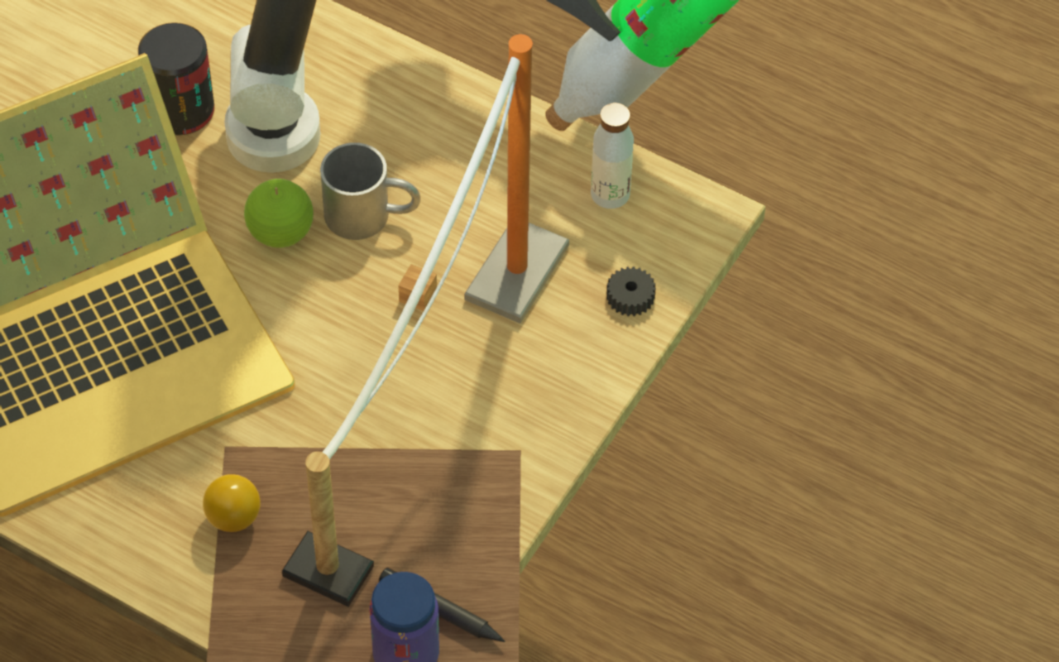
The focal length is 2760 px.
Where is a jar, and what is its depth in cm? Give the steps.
Location: (404, 620)
Edges: (370, 616), (438, 616)
Apparent span = 438 − 370 = 68 px
True span ≈ 6.3 cm
Distance = focal length × true span / apparent span = 2760 × 6.3 / 68 = 255.7 cm
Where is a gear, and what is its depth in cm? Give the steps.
Location: (630, 291)
Edges: (606, 291), (655, 291)
Apparent span = 655 − 606 = 49 px
True span ≈ 5.1 cm
Distance = focal length × true span / apparent span = 2760 × 5.1 / 49 = 287.3 cm
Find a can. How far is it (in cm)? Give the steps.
Location: (181, 74)
Edges: (161, 24), (206, 124)
Apparent span = √((206 − 161)² + (124 − 24)²) = 110 px
True span ≈ 12.3 cm
Distance = focal length × true span / apparent span = 2760 × 12.3 / 110 = 308.6 cm
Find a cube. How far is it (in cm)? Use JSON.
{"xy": [409, 285], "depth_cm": 287.8}
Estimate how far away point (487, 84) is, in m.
3.07
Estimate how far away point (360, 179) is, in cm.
297.0
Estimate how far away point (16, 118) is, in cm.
281.7
